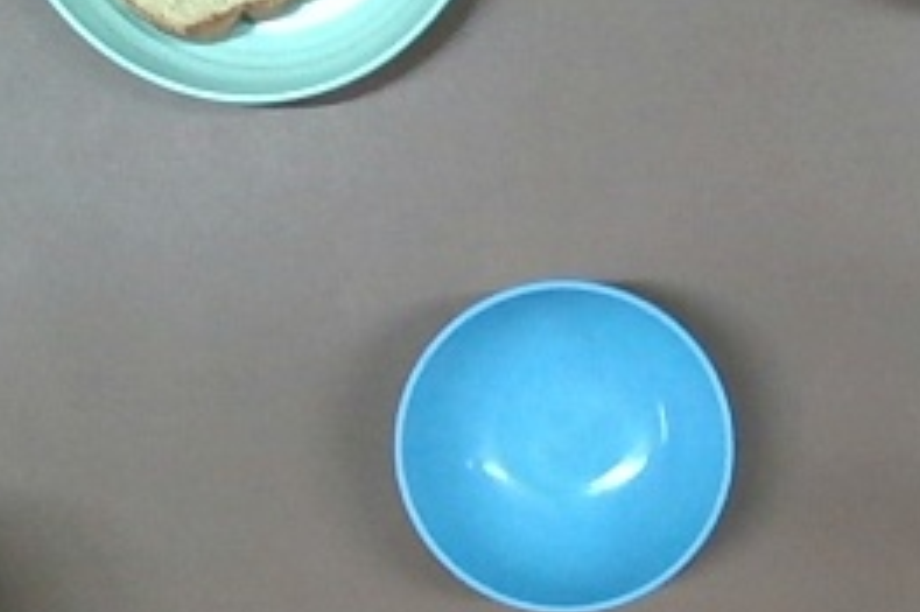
The blue bowl located at <561, 421> is roughly 0.13 metres across.
The blue bowl located at <561, 421> lies at roughly 0.58 metres from the camera.
